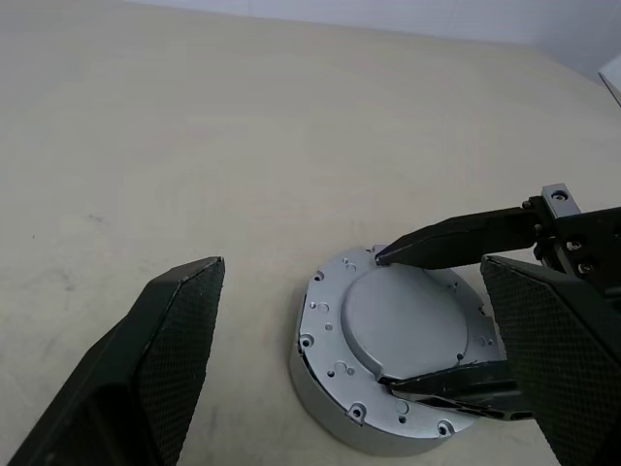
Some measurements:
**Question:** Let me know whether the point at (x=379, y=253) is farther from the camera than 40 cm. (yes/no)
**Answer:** no

